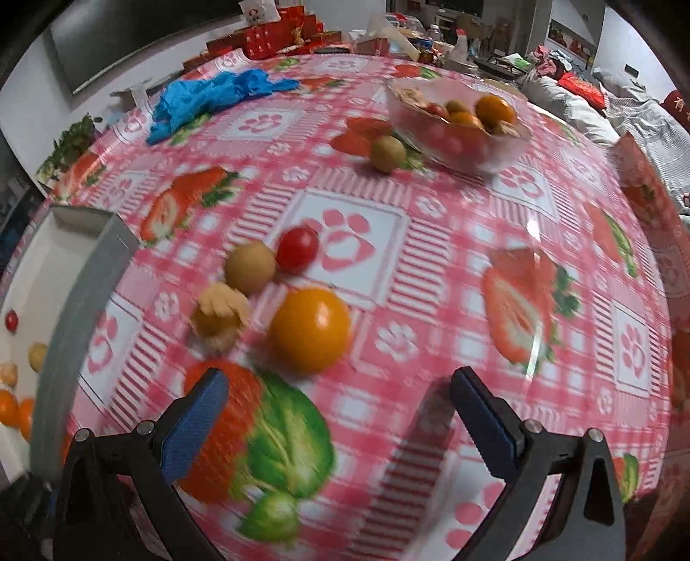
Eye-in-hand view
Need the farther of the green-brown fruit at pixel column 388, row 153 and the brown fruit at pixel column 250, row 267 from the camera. The green-brown fruit, it's more distant.
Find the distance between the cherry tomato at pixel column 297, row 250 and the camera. It's 126 millimeters away.
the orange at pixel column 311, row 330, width That'd be about 32 millimeters.
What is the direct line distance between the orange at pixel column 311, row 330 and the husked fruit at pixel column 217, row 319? Just about 43 millimeters.
